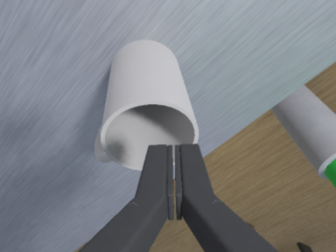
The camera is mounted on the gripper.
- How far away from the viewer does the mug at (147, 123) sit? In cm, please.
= 23.8
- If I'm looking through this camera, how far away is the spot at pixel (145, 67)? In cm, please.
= 18.4
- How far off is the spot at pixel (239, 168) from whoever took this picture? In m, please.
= 1.619
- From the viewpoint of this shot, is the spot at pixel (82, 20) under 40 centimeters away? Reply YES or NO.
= YES
